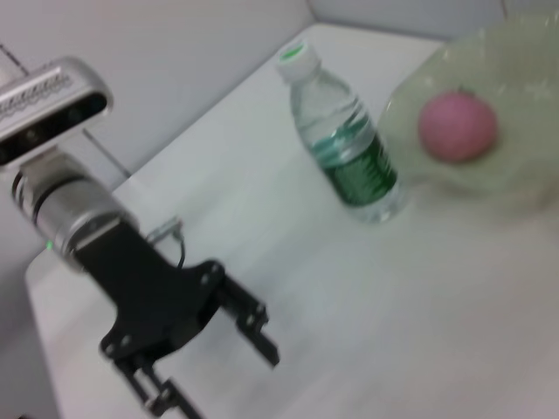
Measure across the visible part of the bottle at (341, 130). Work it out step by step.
Real size ≈ 5.7 cm
Endpoints: (305, 147), (369, 118)
Size in the image = √((369 - 305)² + (147 - 118)²) = 70 px
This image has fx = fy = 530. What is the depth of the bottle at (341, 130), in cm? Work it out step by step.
Distance = focal length · real size / size in the image = 530 · 5.7 / 70 = 43.2 cm
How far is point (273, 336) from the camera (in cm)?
45.8
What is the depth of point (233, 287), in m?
0.35
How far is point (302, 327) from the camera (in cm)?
44.8
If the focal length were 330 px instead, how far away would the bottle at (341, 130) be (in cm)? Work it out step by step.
Distance = focal length · real size / size in the image = 330 · 5.7 / 70 = 26.9 cm
